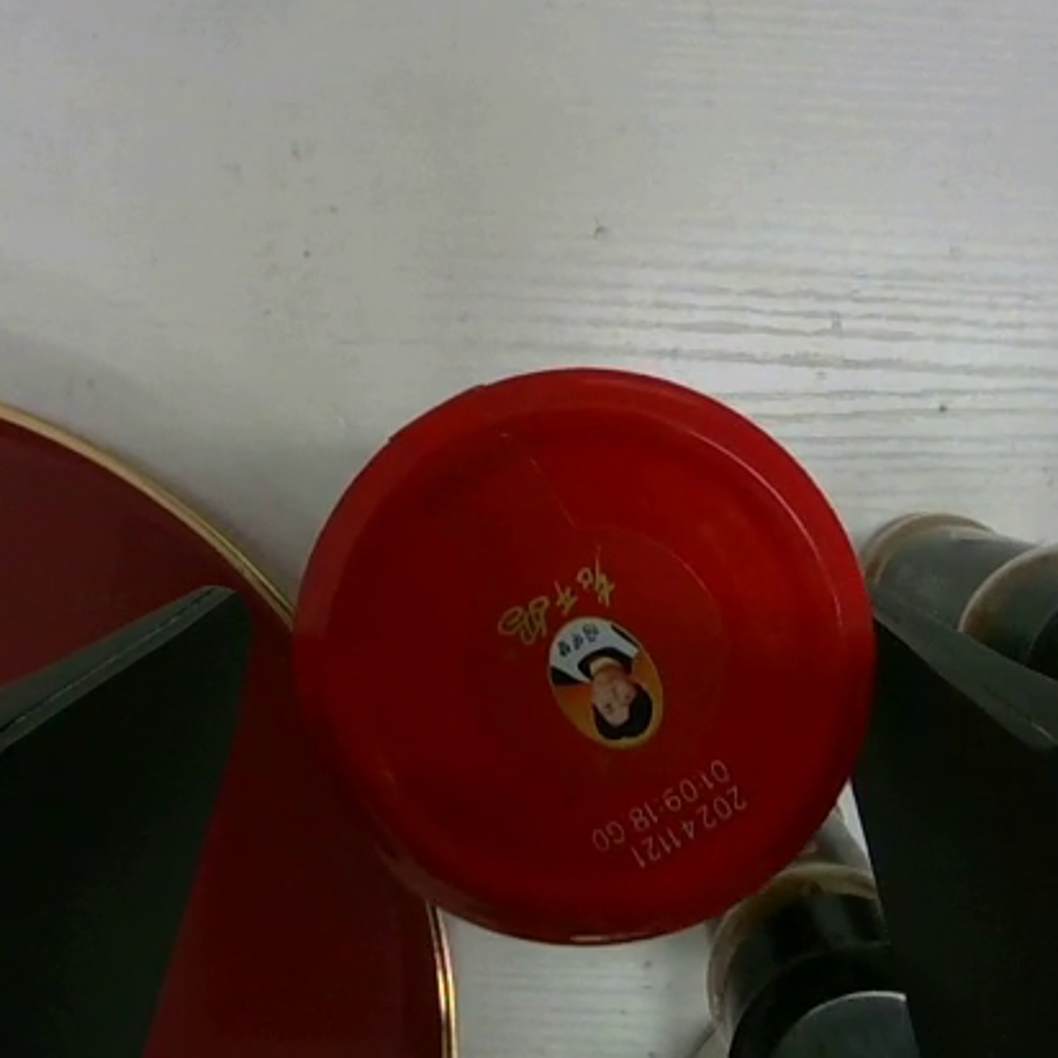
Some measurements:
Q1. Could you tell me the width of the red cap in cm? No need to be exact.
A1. I'd put it at 6 centimetres.

